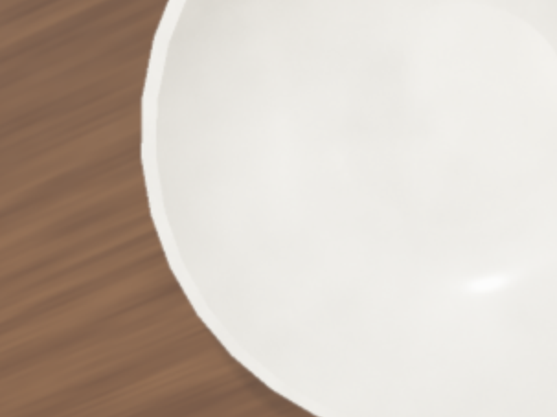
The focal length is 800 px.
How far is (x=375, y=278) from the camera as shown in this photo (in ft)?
0.71

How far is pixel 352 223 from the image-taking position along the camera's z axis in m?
0.22

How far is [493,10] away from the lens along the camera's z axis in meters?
0.20

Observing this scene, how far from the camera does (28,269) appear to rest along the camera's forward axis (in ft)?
0.77

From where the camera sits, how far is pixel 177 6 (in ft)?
0.54

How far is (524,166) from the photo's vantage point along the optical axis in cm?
21.0

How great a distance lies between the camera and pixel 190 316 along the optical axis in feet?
0.77

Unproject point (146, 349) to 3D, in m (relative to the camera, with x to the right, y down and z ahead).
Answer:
(-0.038, 0.041, 0.239)

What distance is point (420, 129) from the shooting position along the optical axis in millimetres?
209

